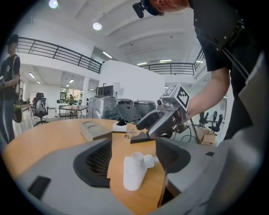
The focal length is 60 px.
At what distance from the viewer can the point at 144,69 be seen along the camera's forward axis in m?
3.191

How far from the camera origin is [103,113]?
5.047ft

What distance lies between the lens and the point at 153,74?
2.988 meters

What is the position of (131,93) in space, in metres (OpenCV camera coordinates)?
(-0.157, -0.708, 3.486)

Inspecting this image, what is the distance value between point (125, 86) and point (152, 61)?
263.53 inches

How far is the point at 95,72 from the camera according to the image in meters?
4.621

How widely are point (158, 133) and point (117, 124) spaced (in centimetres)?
53.1

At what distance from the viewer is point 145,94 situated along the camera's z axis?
3130mm

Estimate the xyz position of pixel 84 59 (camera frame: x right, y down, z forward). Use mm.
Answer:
(-4025, -3779, 3617)

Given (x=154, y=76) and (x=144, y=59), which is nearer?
(x=154, y=76)

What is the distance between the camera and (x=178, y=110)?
190 millimetres

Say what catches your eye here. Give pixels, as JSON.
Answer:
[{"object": "spray bottle", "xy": [133, 177]}]

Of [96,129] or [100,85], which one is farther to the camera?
[100,85]

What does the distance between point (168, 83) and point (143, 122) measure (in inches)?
215.82

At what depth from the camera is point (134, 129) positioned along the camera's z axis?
70.8cm

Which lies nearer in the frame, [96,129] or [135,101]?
[96,129]

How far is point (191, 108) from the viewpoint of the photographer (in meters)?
0.212

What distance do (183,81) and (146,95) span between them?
327.8 cm
